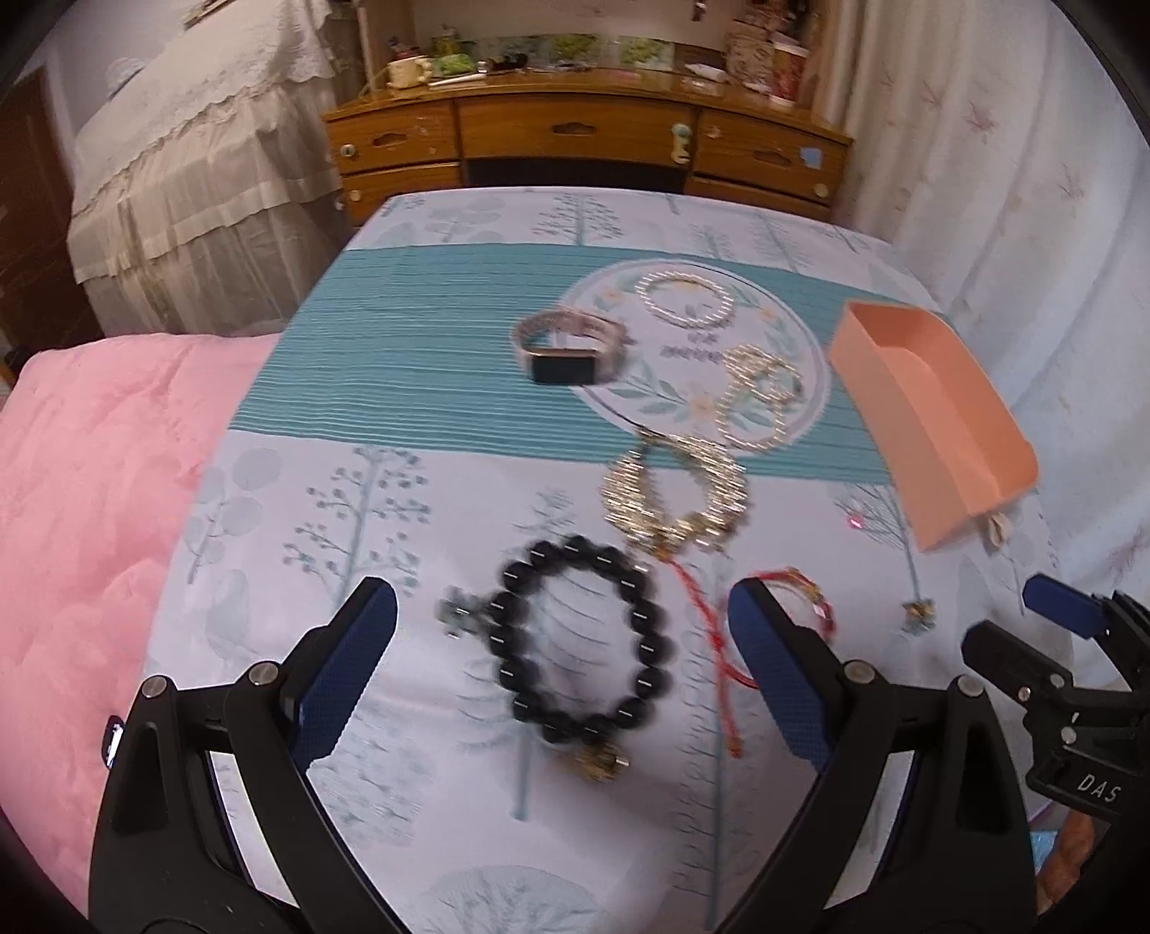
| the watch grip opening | 2.7 inches |
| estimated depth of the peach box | 11.1 inches |
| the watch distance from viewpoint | 10.1 inches |
